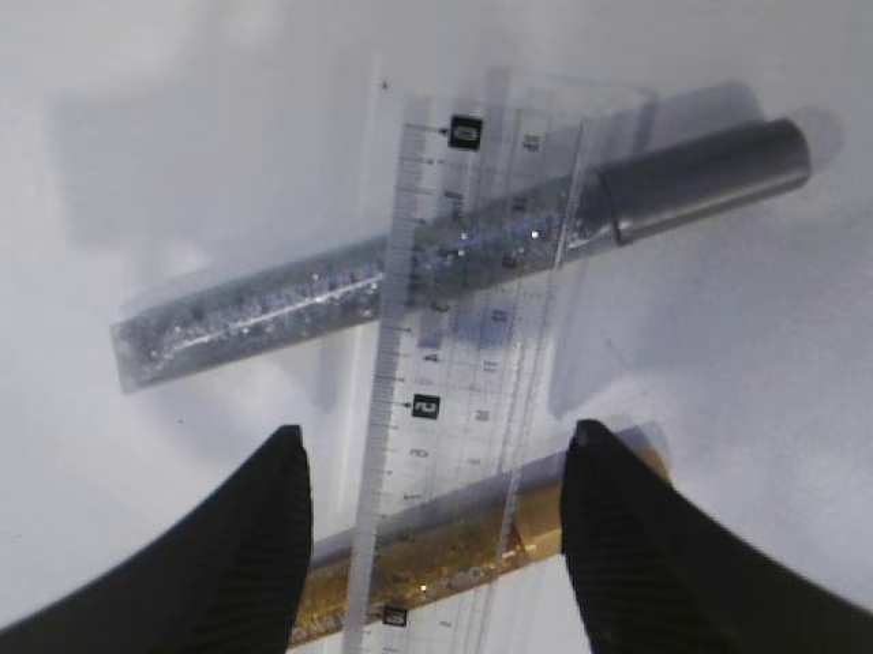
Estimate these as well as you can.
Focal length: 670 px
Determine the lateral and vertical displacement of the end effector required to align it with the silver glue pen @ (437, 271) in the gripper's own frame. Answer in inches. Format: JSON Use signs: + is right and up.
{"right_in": 0.0, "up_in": 1.1}

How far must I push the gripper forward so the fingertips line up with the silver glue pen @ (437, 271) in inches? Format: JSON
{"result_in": 0.4}

